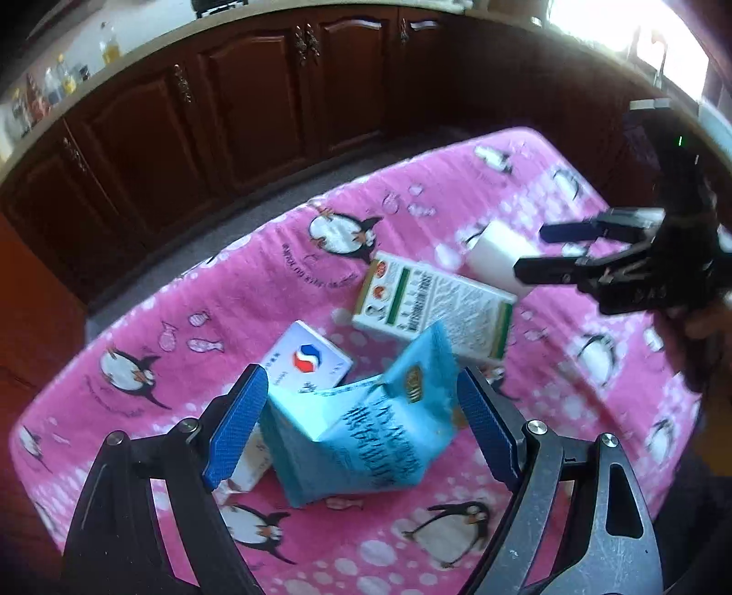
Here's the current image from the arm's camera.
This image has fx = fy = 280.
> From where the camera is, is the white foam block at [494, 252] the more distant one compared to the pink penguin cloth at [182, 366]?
Yes
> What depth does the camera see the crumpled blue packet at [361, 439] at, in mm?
116 mm
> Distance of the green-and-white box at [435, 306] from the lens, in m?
0.175 m
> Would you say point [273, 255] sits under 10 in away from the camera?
Yes
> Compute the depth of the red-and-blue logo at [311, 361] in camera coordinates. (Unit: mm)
171 mm
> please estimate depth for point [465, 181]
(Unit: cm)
23.5 cm
